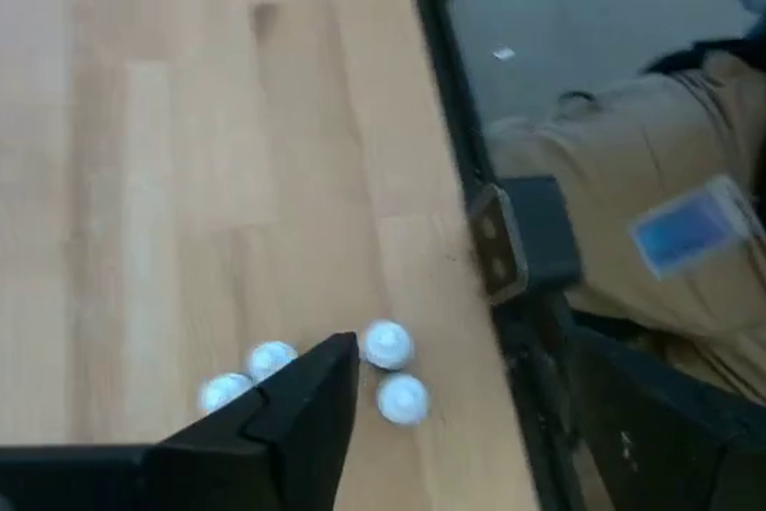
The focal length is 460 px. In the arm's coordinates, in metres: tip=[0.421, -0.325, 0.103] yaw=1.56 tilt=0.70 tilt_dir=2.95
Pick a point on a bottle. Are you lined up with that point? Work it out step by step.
Bottle: pixel (387, 339)
Spot straight below the gripper: (406, 379)
Gap right in the picture ≈ -0.012 m
Gap up in the picture ≈ 0.010 m
Picture right, in the arm's axes = (cos(yaw), sin(yaw)) = (cos(1.56), sin(1.56)) = (0.011, 1.000)
Picture up, in the arm's axes = (-sin(yaw), cos(yaw)) = (-1.000, 0.011)
Move = gap right × picture right + gap up × picture up = -0.012 × (0.011, 1.000) + 0.010 × (-1.000, 0.011) = (-0.010, -0.012) m
Goal = tip + move = (0.421, -0.325) + (-0.010, -0.012) = (0.411, -0.337) m
Length of the move = √((-0.010)² + (-0.012)²) = 0.016 m
Lined up (within 0.02 m)? 0.016 < 0.02, so yes
